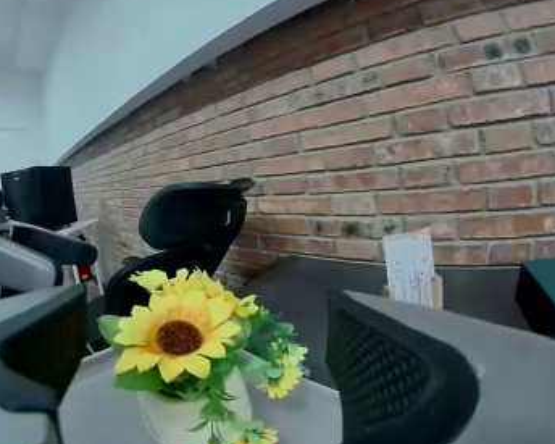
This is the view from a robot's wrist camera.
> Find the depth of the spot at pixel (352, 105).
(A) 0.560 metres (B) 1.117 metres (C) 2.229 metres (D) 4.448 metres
(A) 0.560 metres
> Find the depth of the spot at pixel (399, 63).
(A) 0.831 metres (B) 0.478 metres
(B) 0.478 metres
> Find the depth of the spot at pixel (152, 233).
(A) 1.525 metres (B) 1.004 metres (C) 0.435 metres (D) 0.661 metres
(C) 0.435 metres
